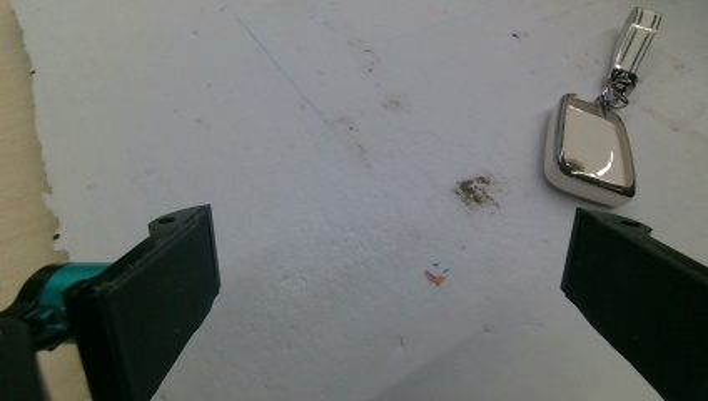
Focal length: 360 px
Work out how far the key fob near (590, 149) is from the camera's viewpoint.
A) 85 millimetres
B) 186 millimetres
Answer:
B
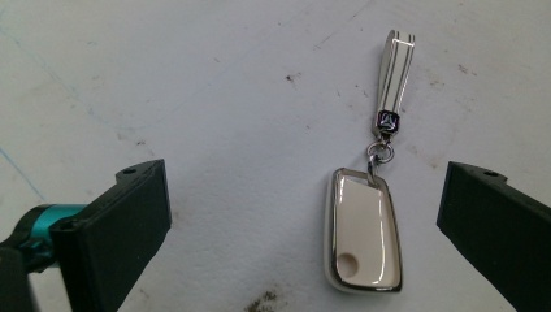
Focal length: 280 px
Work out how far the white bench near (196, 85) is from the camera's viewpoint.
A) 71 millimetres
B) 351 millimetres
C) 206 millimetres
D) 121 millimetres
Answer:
C
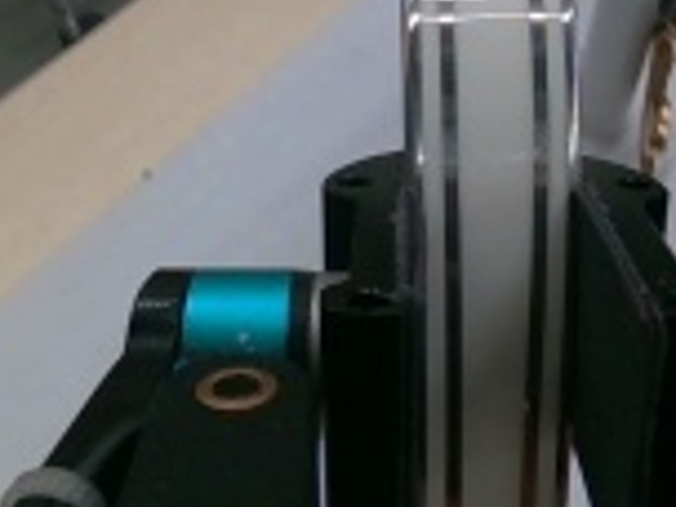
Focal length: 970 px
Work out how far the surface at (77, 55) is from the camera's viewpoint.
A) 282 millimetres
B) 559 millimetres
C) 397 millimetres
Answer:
C
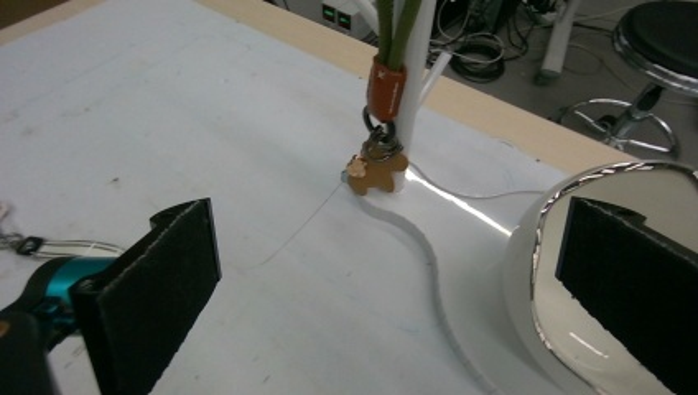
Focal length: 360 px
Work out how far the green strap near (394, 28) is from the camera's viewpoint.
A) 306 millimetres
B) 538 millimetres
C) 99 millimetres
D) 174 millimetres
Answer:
D
